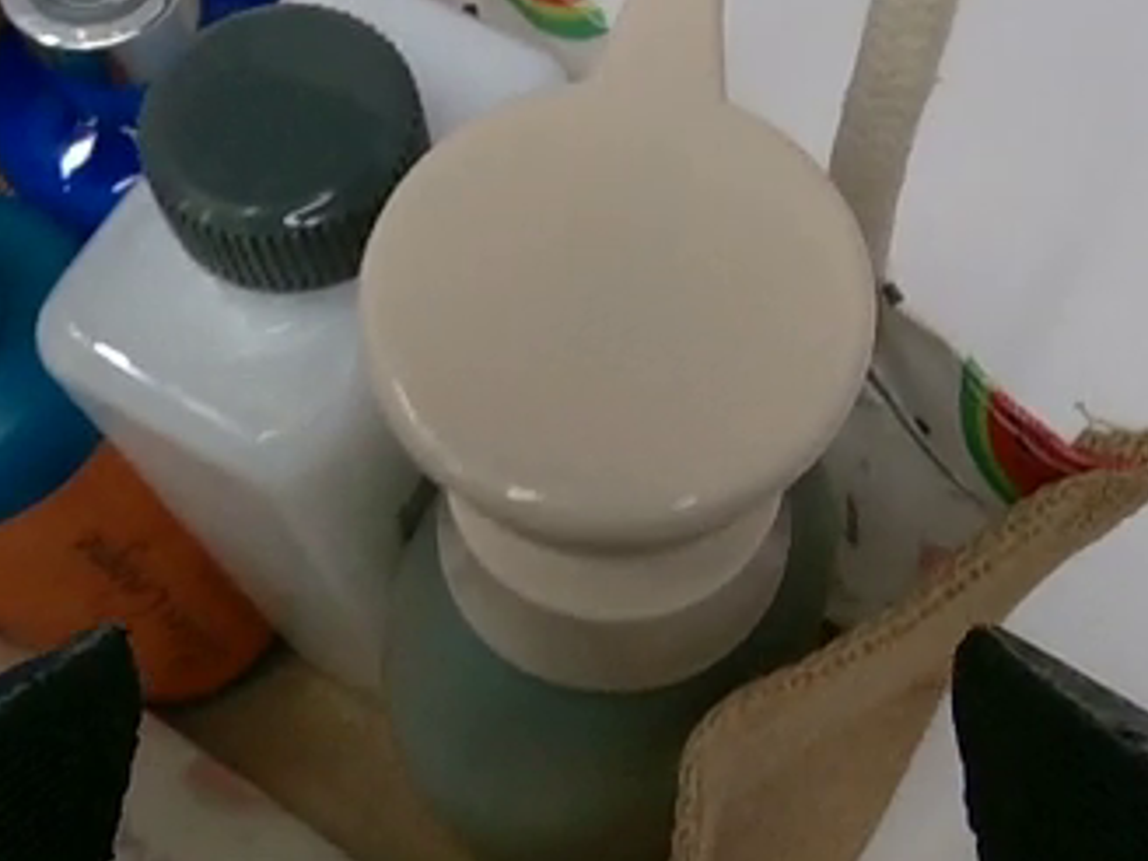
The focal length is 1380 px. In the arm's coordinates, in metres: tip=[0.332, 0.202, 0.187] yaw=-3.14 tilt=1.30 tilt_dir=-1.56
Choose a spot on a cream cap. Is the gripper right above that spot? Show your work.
Cream cap: at (617, 285)
Where the gripper would land: (539, 659)
Offset right in the picture ≈ 0.008 m
Offset up in the picture ≈ 0.023 m
Picture right, in the arm's axes = (cos(yaw), sin(yaw)) = (cos(-3.14), sin(-3.14)) = (-1.000, -0.002)
Picture up, in the arm's axes = (-sin(yaw), cos(yaw)) = (0.002, -1.000)
Move = offset right × picture right + offset up × picture up = 0.008 × (-1.000, -0.002) + 0.023 × (0.002, -1.000) = (-0.008, -0.023) m
Target = tip + move = (0.332, 0.202) + (-0.008, -0.023) = (0.324, 0.179) m
Length of the move = √((-0.008)² + (-0.023)²) = 0.024 m
Lined up (within 0.02 m)? 0.024 ≥ 0.02, so no
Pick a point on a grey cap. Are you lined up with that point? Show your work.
Grey cap: at (281, 131)
Where the gripper would land: (539, 659)
Offset right in the picture ≈ -0.031 m
Offset up in the picture ≈ 0.060 m
Picture right, in the arm's axes = (cos(yaw), sin(yaw)) = (cos(-3.14), sin(-3.14)) = (-1.000, -0.002)
Picture up, in the arm's axes = (-sin(yaw), cos(yaw)) = (0.002, -1.000)
Move = offset right × picture right + offset up × picture up = -0.031 × (-1.000, -0.002) + 0.060 × (0.002, -1.000) = (0.031, -0.060) m
Target = tip + move = (0.332, 0.202) + (0.031, -0.060) = (0.363, 0.142) m
Length of the move = √(0.031² + (-0.060)²) = 0.068 m
Lined up (within 0.02 m)? 0.068 ≥ 0.02, so no
